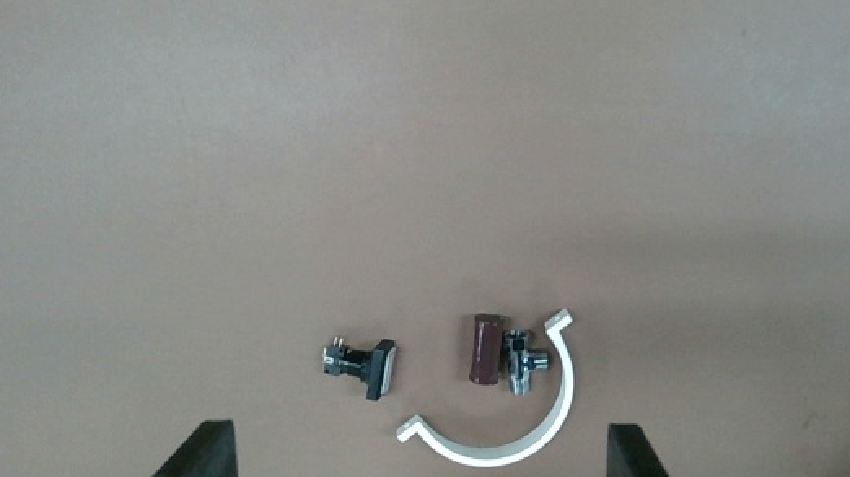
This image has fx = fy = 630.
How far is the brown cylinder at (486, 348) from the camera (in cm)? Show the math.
Real size ≈ 6.5 cm
Opposite edges: (483, 384), (490, 314)
Size in pixels = √((490 − 483)² + (384 − 314)²) = 70 px
Depth = focal length × real size / size in pixels = 630 × 6.5 / 70 = 58.5 cm
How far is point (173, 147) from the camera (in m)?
0.575
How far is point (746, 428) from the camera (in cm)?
62.2
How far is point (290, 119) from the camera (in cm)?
57.5
